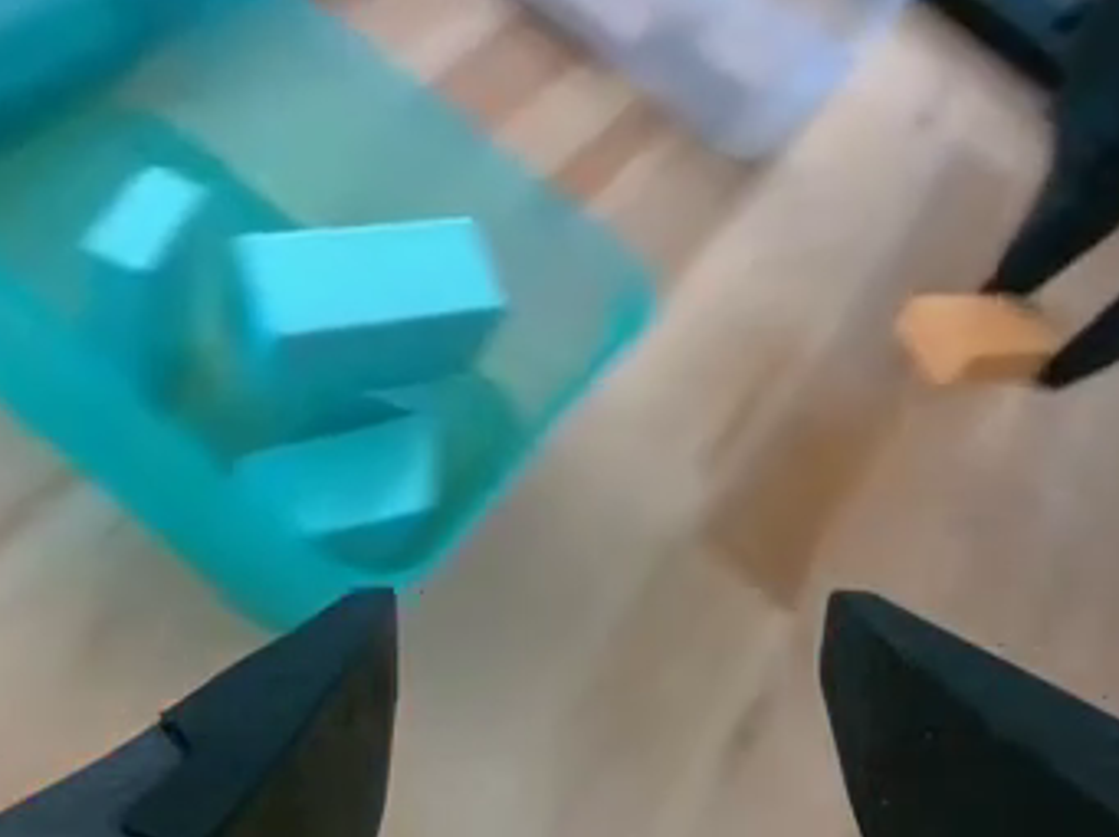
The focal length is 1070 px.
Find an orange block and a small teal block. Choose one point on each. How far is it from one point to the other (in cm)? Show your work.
Orange block: at (979, 339), depth ≈ 33.6 cm
Small teal block: at (369, 300), depth ≈ 25.0 cm
Gap across the image ≈ 18.0 cm
Depth gap = 33.6 - 25.0 = 8.6 cm
Total distance = √(gap across the image² + depth gap²) = √(18.0² + 8.6²) = 19.9 cm
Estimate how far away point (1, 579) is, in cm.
24.9
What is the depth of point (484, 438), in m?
0.311
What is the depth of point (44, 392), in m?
0.242
